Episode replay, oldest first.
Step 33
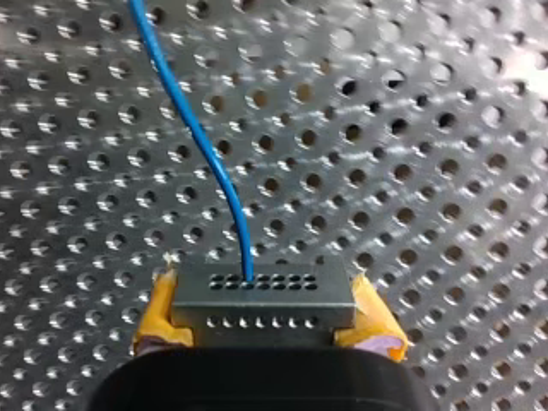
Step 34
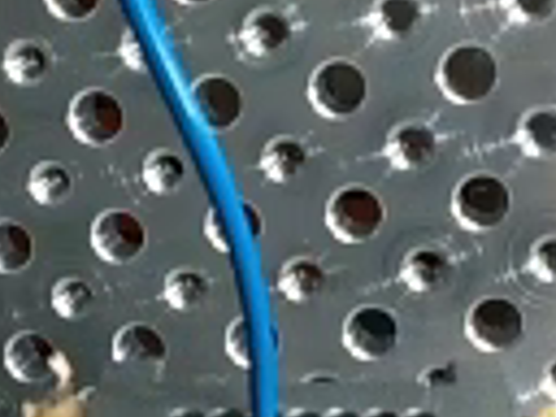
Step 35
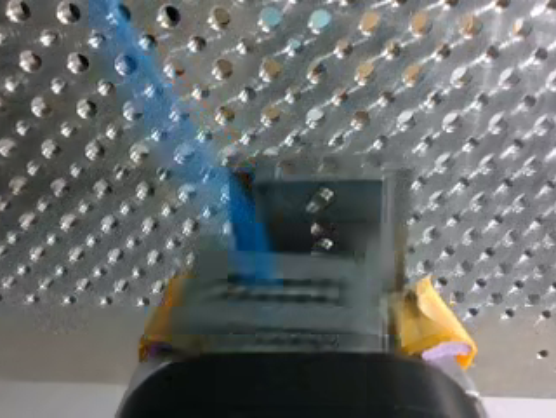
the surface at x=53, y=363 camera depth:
31.8 centimeters
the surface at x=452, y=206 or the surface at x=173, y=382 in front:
the surface at x=173, y=382
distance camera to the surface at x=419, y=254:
26.7 centimeters
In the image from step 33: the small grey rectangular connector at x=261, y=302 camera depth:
12.4 centimeters
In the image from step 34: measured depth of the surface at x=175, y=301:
21.8 centimeters
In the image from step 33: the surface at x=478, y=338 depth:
25.1 centimeters
